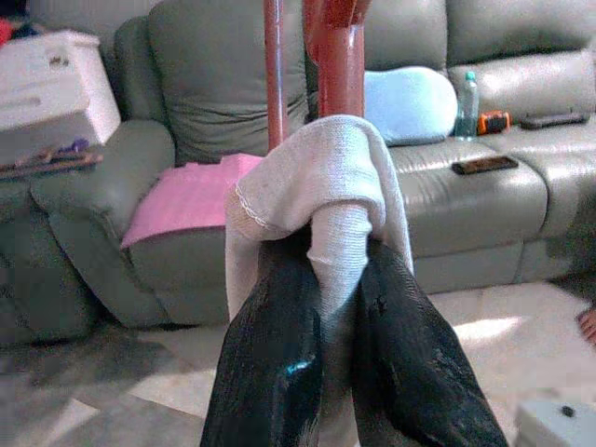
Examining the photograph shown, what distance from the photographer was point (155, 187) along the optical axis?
1079mm

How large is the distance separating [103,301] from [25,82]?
59.3 centimetres

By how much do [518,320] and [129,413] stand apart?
1.10 metres

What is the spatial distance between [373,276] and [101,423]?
113.8 cm

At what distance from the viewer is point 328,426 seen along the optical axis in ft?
0.24

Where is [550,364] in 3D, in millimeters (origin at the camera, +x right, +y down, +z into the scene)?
(644, 366, 972)

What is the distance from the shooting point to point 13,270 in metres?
0.98

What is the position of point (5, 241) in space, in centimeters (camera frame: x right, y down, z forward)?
(-74.5, 4.6, 94.0)

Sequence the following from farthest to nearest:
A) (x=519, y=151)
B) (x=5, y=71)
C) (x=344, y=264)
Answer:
(x=519, y=151) → (x=5, y=71) → (x=344, y=264)

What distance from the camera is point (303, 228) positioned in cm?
7.8

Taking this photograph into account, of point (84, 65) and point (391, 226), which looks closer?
point (391, 226)

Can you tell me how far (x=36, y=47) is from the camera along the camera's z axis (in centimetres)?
91.1

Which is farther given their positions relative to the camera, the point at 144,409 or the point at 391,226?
the point at 144,409

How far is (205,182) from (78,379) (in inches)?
26.08

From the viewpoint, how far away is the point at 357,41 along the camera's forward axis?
0.11 metres

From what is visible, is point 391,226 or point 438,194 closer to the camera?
point 391,226

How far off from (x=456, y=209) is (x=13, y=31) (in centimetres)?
121.4

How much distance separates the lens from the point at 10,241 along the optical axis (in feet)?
3.09

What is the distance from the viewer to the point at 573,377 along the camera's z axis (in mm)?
940

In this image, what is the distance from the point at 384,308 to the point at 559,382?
114.2 cm

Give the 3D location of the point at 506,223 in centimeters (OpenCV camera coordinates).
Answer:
(54.8, 0.2, 100.9)

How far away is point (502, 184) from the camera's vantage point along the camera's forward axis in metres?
0.98

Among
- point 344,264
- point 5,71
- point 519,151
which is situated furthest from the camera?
point 519,151
